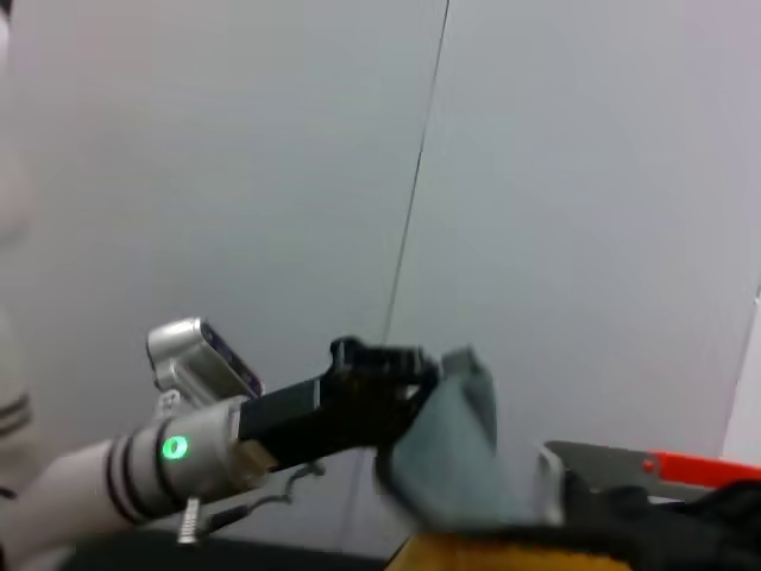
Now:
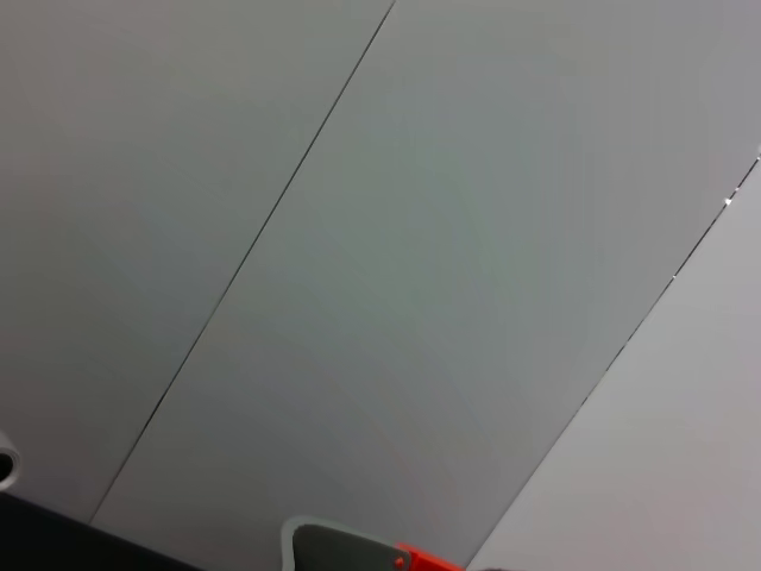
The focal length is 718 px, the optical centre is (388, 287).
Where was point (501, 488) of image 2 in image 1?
[713, 412]
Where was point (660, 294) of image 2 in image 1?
out of view
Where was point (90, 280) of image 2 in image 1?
[279, 330]
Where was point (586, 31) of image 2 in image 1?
out of view
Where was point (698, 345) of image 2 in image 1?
out of view
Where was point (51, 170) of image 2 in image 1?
[221, 247]
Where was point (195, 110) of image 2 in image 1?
[316, 155]
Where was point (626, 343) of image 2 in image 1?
out of view
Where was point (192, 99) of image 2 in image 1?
[311, 147]
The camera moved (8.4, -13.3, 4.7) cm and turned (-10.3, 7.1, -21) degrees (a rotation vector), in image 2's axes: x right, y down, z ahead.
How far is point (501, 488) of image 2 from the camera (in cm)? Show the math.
Match in image 1: (713, 412)
Lens distortion: small
With the camera's turn undone = (713, 412) rotated by (10.3, -7.1, 21) degrees = (567, 367)
Shift in y = 367 - 488 = -121 px
Pixels from centre = 367 - 287 = 80 px
Depth = (focal length * move down - pixels from centre * move ahead) / shift = (718 * (-13.3) - 80 * 4.7) / (-121) = (-9549.4 - 376) / (-121) = -9925.4 / (-121) = 82.0 cm
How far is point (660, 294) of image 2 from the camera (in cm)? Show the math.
Match in image 1: out of view, so can't triangulate
Depth ~ 76.8 cm
